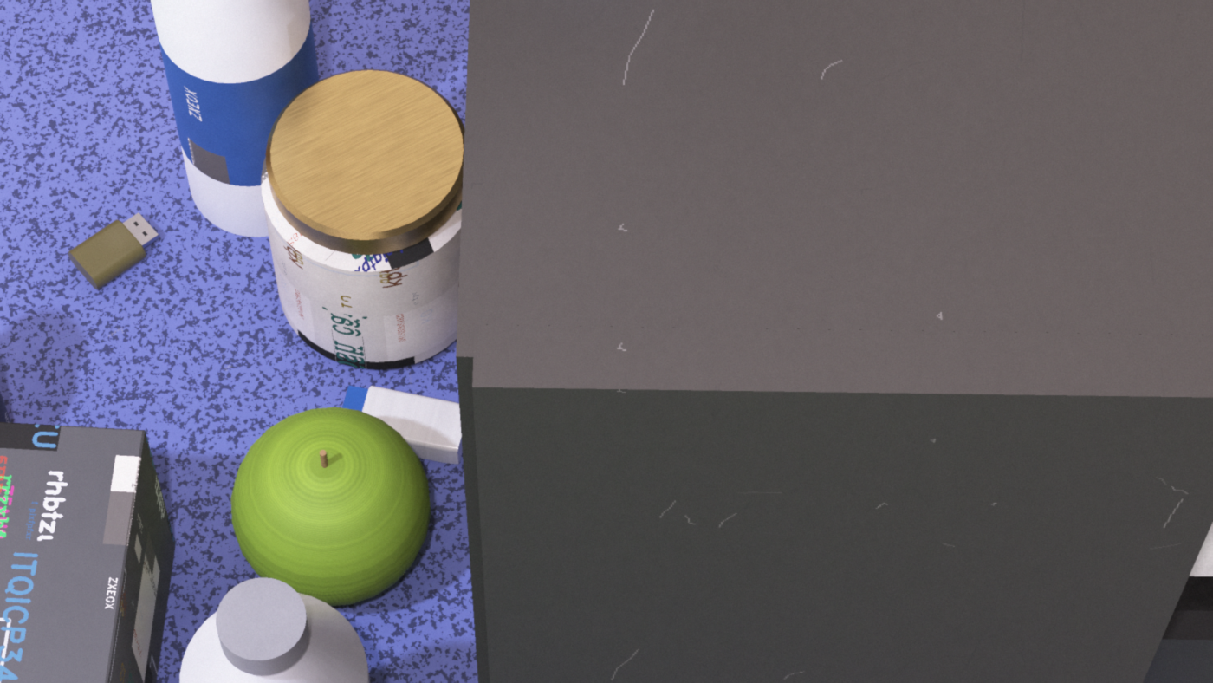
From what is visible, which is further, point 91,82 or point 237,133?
point 91,82

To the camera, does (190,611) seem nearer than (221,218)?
Yes

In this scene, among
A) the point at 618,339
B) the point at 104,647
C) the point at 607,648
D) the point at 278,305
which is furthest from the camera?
the point at 278,305

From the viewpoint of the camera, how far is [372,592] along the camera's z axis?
1.14 m

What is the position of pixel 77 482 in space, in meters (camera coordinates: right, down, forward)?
(-0.192, 0.051, 1.087)

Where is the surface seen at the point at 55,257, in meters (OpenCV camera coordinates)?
(-0.230, -0.035, 1.249)

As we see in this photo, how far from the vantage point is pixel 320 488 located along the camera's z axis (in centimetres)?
112.0

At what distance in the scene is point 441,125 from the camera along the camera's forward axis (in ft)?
3.80

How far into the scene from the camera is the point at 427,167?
1.15 metres

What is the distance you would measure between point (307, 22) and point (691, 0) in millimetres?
541

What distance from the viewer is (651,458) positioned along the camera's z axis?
0.62 meters

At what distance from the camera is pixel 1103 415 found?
1.970ft

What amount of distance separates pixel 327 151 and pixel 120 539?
0.18 meters

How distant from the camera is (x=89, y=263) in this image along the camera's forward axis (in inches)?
48.67

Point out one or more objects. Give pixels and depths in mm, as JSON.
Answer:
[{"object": "jar", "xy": [367, 217], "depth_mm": 1137}]

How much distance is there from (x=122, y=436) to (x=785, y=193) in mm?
530

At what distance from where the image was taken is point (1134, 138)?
62.3cm
